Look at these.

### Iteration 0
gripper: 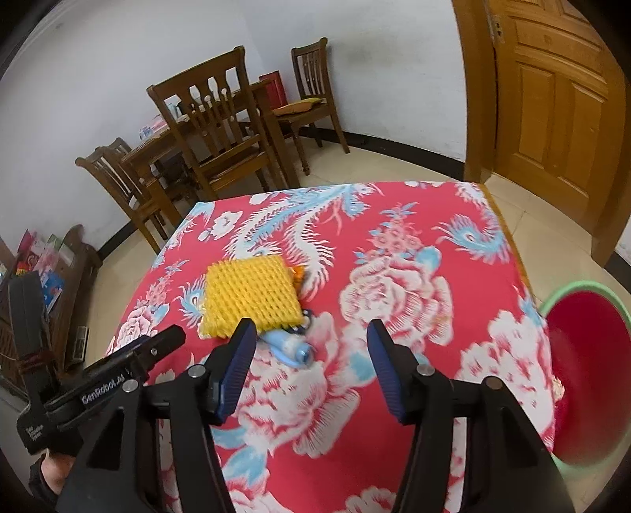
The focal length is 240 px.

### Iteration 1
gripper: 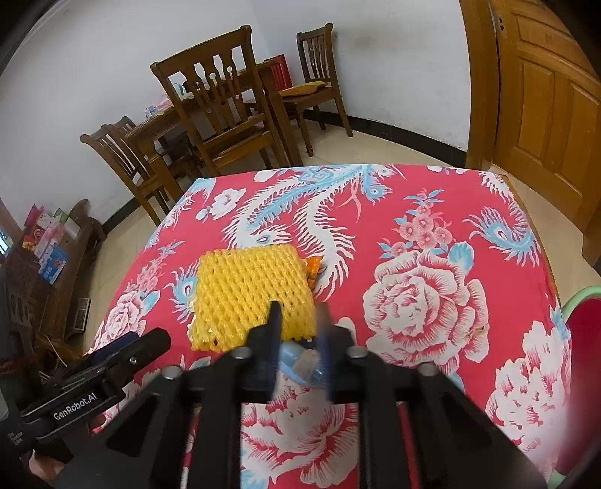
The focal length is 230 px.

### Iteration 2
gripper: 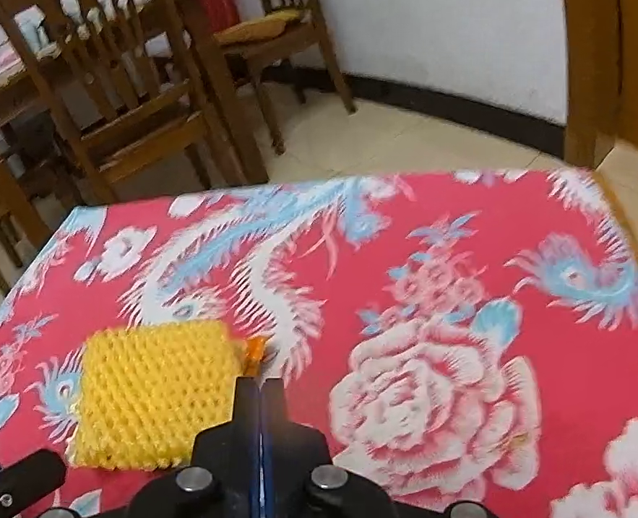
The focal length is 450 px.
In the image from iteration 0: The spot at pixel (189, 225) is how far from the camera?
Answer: About 43.6 centimeters
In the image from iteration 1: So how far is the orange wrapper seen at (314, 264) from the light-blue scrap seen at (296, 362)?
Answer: About 8.9 centimeters
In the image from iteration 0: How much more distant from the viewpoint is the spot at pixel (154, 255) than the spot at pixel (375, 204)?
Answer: About 120.9 centimeters
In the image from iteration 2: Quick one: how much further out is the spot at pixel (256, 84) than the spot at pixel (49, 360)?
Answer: About 119.0 centimeters
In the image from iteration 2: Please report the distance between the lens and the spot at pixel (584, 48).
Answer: About 95.6 centimeters
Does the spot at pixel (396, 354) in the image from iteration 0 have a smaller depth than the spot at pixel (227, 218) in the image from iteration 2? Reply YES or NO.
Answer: YES
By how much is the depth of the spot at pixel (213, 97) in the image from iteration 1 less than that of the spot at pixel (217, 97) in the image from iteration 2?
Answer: 51.3 centimeters
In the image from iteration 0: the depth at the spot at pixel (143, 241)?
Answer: About 176.8 centimeters
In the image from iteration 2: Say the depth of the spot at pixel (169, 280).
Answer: About 33.9 centimeters
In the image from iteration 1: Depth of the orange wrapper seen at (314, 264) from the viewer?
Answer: About 20.2 centimeters
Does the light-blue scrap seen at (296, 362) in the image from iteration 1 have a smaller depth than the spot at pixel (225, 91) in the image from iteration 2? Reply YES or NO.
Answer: YES
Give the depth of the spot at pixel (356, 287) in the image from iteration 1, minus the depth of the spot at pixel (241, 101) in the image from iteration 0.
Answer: -66.7 centimeters
